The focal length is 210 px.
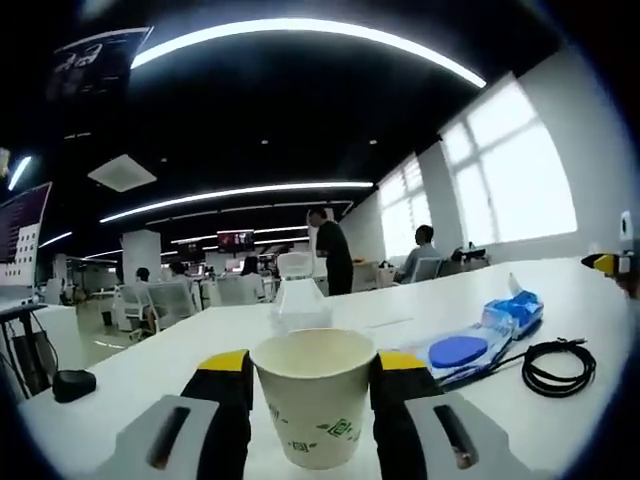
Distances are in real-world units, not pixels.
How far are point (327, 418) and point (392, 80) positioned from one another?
10.598ft

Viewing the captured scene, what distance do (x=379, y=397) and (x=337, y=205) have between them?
606.8 cm

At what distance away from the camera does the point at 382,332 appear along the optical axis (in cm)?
44.1

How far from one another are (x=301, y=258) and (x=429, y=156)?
12.768ft

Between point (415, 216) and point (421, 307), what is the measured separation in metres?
3.612

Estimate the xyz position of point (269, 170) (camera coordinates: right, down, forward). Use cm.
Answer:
(-102.9, -181.8, 431.3)

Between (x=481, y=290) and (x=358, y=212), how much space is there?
5776 millimetres

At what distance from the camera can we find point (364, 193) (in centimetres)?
552.5

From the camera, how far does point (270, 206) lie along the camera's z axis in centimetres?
559.4

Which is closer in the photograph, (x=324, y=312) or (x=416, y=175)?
(x=324, y=312)

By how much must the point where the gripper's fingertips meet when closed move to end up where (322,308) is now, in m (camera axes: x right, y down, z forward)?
(0.008, -0.002, 0.059)

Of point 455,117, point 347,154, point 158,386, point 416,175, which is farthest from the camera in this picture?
point 347,154

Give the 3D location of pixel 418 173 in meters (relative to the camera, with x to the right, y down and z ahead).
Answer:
(1.924, -1.511, 3.463)

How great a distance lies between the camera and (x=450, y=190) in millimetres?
2708

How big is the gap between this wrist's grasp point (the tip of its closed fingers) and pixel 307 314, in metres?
0.053

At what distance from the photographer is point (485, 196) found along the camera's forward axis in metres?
2.055

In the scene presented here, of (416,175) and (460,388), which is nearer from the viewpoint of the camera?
(460,388)

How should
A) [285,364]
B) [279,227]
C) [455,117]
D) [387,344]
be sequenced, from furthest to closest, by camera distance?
[279,227], [455,117], [387,344], [285,364]

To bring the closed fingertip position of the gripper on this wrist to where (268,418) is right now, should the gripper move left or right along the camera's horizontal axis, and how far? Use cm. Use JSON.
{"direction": "left", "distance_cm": 5.2}

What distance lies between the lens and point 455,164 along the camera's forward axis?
2.504 metres

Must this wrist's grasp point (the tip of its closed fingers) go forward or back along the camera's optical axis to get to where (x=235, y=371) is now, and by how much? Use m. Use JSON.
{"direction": "back", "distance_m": 0.044}

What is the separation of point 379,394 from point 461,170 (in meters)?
3.406

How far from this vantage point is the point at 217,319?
706mm

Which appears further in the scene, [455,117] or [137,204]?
[137,204]

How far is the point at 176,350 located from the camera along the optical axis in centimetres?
37.9

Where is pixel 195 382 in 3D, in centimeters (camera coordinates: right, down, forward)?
(-5.0, 5.4, 6.5)

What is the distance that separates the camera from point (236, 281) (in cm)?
273.2
